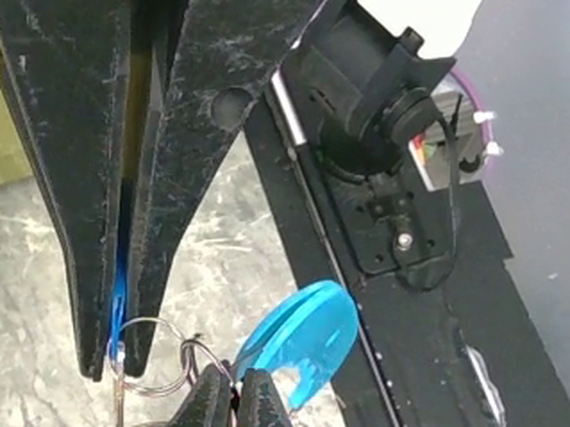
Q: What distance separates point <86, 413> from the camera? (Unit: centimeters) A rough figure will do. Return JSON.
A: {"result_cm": 45}
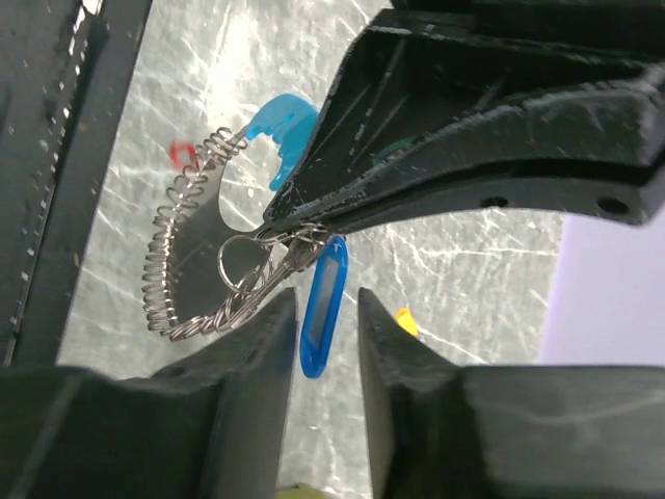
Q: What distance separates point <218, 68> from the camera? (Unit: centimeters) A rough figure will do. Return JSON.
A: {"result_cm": 41}
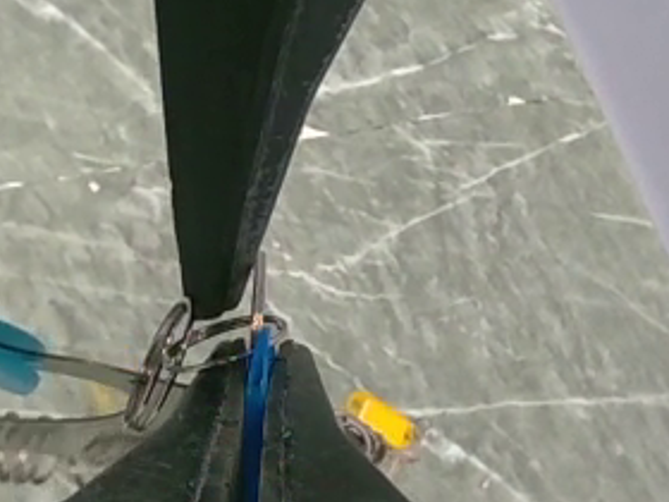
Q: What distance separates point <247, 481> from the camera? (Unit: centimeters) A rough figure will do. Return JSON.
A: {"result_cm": 10}
